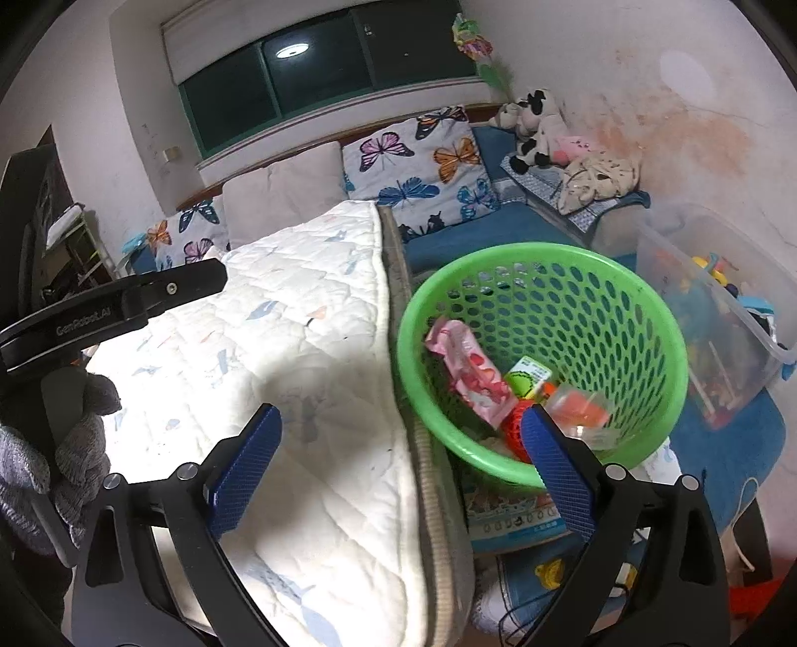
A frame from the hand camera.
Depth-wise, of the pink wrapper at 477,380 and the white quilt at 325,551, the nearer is the white quilt.
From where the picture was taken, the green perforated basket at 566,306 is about 34.9 cm away.
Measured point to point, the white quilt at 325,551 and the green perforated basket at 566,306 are 36.3 cm apart.
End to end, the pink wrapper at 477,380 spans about 11.9 cm.
